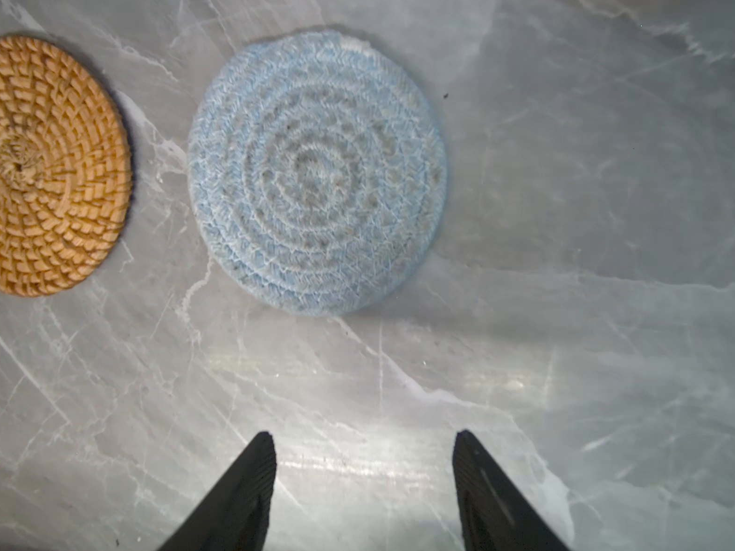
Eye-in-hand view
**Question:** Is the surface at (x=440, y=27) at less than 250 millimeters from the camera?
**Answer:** Yes.

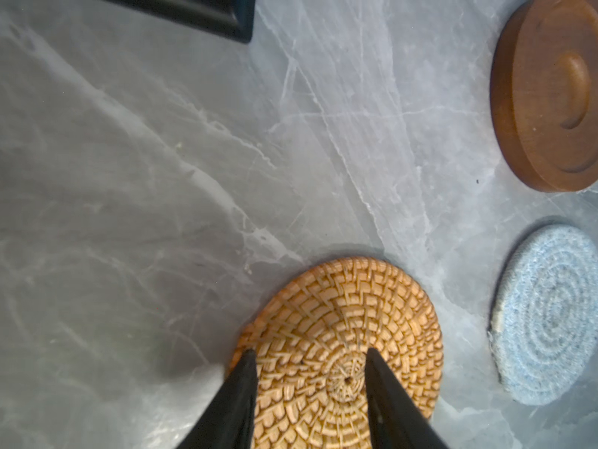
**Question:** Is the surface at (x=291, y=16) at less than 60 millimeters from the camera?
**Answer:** No.

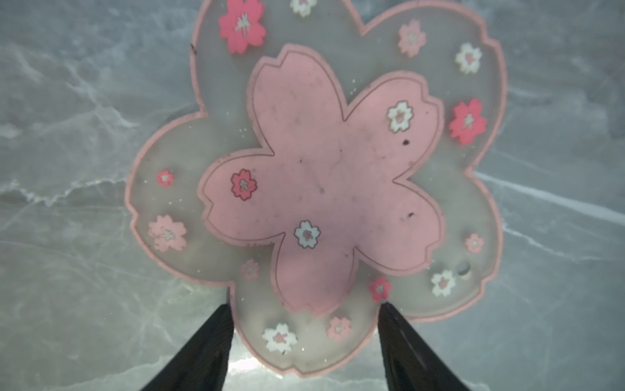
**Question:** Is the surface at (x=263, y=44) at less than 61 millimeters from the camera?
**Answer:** No.

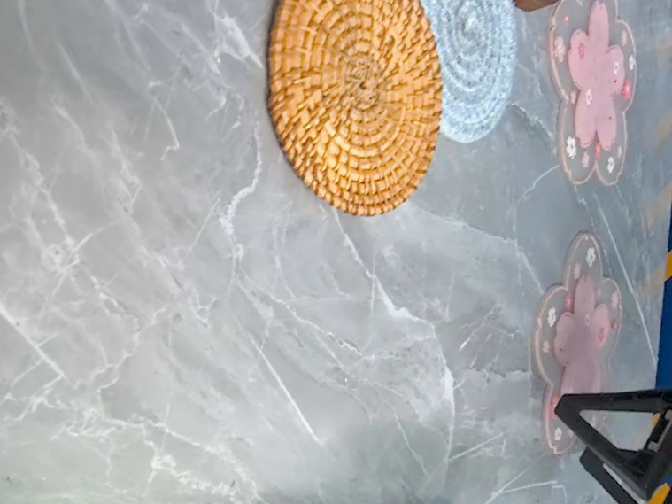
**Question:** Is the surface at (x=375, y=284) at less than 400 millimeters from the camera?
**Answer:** Yes.

